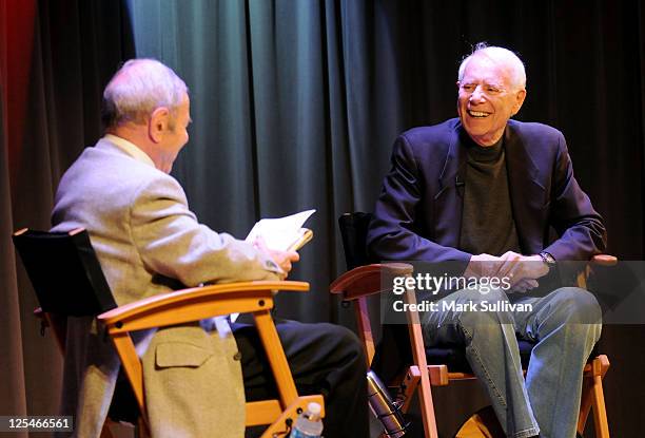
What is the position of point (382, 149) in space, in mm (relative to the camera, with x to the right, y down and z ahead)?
(274, -320, 7326)

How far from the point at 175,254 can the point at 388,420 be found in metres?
1.81

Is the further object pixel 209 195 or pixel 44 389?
pixel 209 195

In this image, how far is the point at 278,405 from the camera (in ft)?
14.0

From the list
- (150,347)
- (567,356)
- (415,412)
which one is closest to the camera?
(150,347)

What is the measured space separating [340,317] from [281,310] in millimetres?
312

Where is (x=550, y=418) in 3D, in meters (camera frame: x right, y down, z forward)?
(0.74, 0.64, 5.15)

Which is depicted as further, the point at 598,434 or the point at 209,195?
the point at 209,195

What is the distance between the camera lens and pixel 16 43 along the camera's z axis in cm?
582

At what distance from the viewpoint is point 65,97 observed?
6.27 metres

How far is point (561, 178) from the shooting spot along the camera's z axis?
6120 mm

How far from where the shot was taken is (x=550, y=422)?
16.9ft

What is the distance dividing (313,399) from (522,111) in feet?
11.8

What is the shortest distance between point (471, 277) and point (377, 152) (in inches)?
73.5

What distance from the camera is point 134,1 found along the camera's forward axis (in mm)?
6803

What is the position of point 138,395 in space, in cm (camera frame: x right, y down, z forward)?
(-46, 44, 401)

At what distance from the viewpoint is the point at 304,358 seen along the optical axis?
14.6 ft

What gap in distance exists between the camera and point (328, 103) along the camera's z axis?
7.25 meters

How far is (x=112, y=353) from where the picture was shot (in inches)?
161

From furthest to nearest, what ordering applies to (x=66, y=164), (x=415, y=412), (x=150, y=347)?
(x=415, y=412) → (x=66, y=164) → (x=150, y=347)

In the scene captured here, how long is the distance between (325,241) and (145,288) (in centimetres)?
309

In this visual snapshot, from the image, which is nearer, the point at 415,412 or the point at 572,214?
the point at 572,214

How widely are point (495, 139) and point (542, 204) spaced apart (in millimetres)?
302
